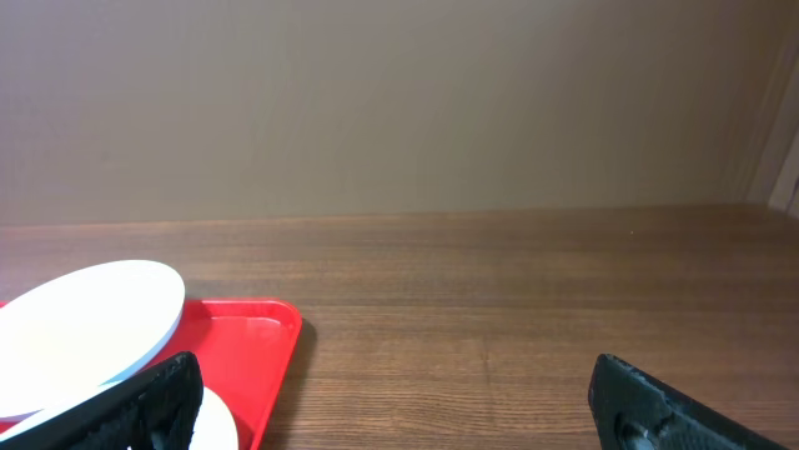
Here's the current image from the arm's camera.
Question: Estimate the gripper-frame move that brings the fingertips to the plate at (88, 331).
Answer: left 302 mm / down 187 mm / forward 238 mm

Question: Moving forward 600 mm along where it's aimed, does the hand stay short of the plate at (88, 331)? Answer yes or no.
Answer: no

